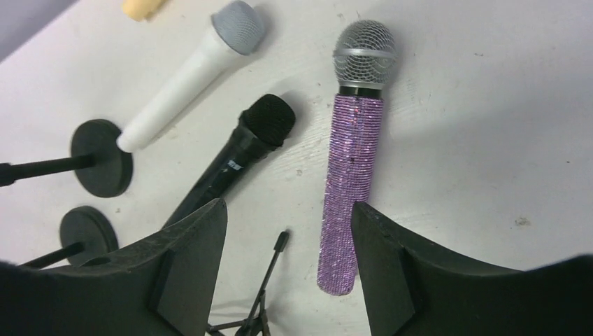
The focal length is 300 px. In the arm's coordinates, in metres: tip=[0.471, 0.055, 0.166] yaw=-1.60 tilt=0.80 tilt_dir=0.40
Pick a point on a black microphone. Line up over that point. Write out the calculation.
Black microphone: pixel (266, 122)
Where the gripper would land: (345, 167)
Gap right in the image ≈ -0.070 m
Gap up in the image ≈ 0.038 m
Image right, in the arm's axes = (cos(yaw), sin(yaw)) = (cos(-1.60), sin(-1.60)) = (-0.029, -1.000)
Image up, in the arm's axes = (-sin(yaw), cos(yaw)) = (1.000, -0.029)
Move = gap right × image right + gap up × image up = -0.070 × (-0.029, -1.000) + 0.038 × (1.000, -0.029) = (0.040, 0.069) m
New position = tip + move = (0.471, 0.055) + (0.040, 0.069) = (0.511, 0.124) m
Distance to move = √(0.040² + 0.069²) = 0.080 m
Lined up to begin with (within 0.02 m)? 0.080 ≥ 0.02, so no
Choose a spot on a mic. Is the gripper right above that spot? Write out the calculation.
Mic: pixel (365, 56)
Where the gripper would land: (345, 167)
Gap right in the image ≈ 0.015 m
Gap up in the image ≈ 0.087 m
Image right, in the arm's axes = (cos(yaw), sin(yaw)) = (cos(-1.60), sin(-1.60)) = (-0.029, -1.000)
Image up, in the arm's axes = (-sin(yaw), cos(yaw)) = (1.000, -0.029)
Move = gap right × image right + gap up × image up = 0.015 × (-0.029, -1.000) + 0.087 × (1.000, -0.029) = (0.087, -0.018) m
New position = tip + move = (0.471, 0.055) + (0.087, -0.018) = (0.558, 0.037) m
Distance to move = √(0.087² + (-0.018)²) = 0.089 m
Lined up (within 0.02 m)? 0.089 ≥ 0.02, so no
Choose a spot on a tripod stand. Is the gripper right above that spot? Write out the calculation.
Tripod stand: pixel (252, 322)
Where the gripper would land: (345, 167)
Gap right in the image ≈ -0.104 m
Gap up in the image ≈ -0.186 m
Image right, in the arm's axes = (cos(yaw), sin(yaw)) = (cos(-1.60), sin(-1.60)) = (-0.029, -1.000)
Image up, in the arm's axes = (-sin(yaw), cos(yaw)) = (1.000, -0.029)
Move = gap right × image right + gap up × image up = -0.104 × (-0.029, -1.000) + (-0.186) × (1.000, -0.029) = (-0.183, 0.109) m
New position = tip + move = (0.471, 0.055) + (-0.183, 0.109) = (0.288, 0.164) m
Distance to move = √((-0.183)² + 0.109²) = 0.213 m
Lined up (within 0.02 m)? 0.213 ≥ 0.02, so no
